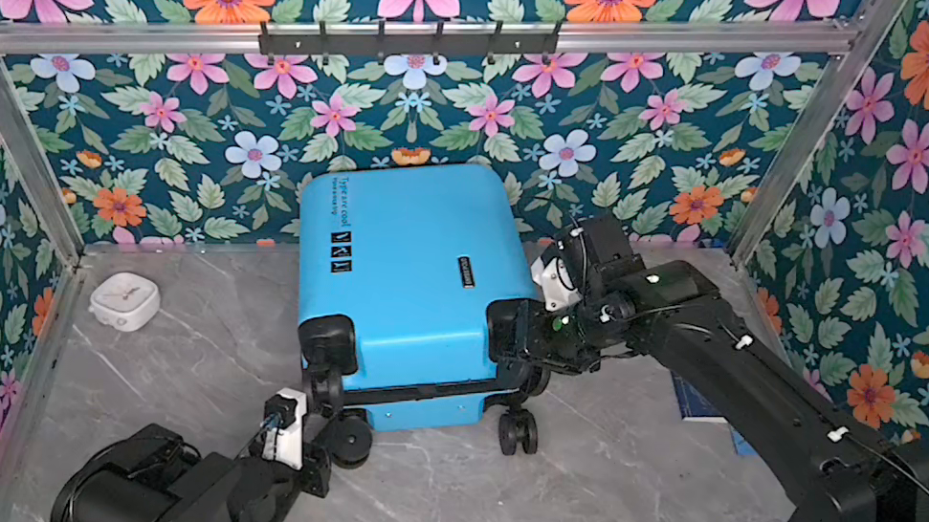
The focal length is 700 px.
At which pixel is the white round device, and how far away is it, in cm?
(126, 302), 110.3 cm
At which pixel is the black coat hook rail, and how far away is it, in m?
(498, 42), 0.927 m
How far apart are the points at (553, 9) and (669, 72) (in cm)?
20.8
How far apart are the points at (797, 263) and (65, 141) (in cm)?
116.9
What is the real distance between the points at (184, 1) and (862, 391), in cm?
106.6
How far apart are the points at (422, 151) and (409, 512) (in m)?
0.553
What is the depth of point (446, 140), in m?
1.090
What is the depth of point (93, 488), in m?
0.530
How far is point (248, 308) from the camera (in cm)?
114.1
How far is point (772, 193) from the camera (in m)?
1.139
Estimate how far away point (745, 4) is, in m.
0.929
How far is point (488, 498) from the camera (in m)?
0.937
